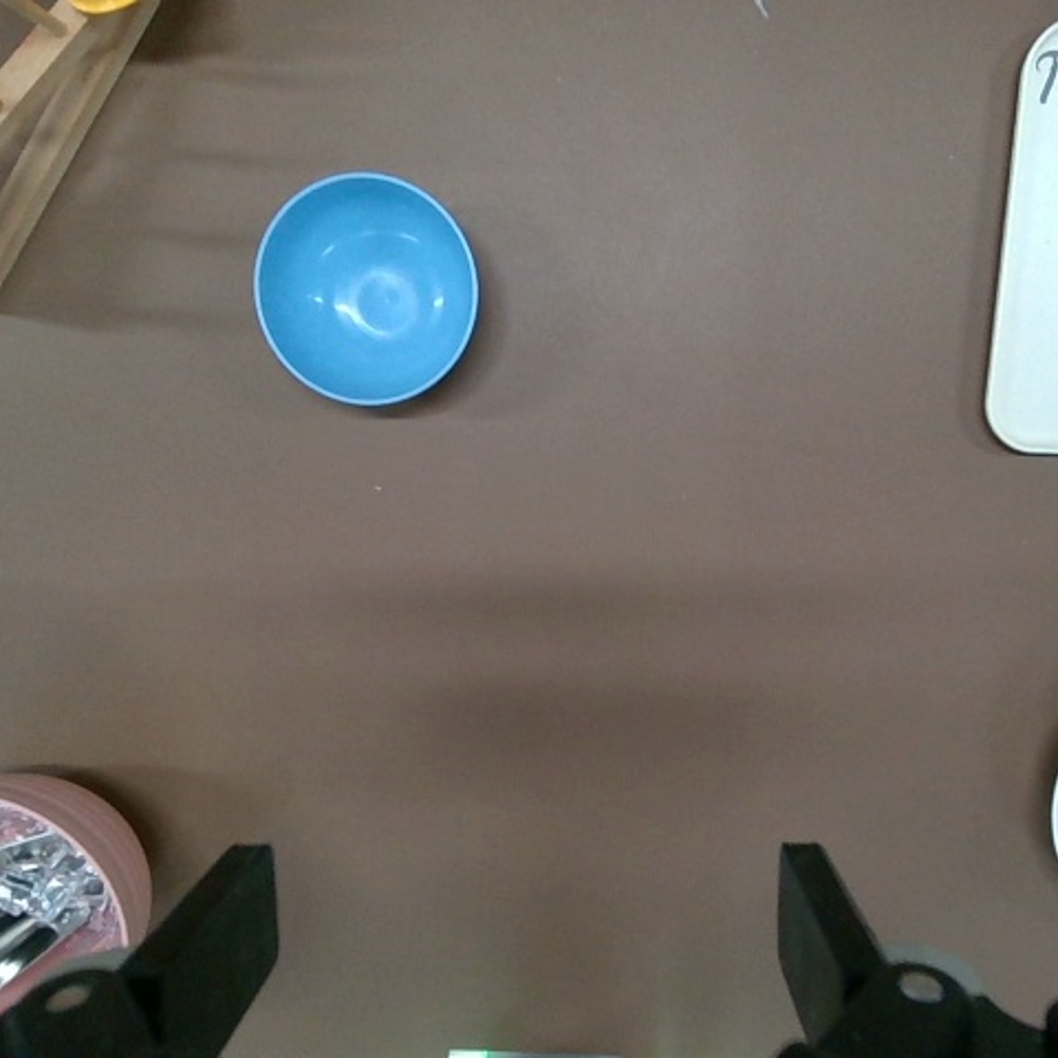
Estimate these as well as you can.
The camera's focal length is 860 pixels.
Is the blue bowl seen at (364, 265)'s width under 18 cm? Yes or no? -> yes
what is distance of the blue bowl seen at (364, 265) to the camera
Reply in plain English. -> The blue bowl seen at (364, 265) is at a depth of 0.542 m.
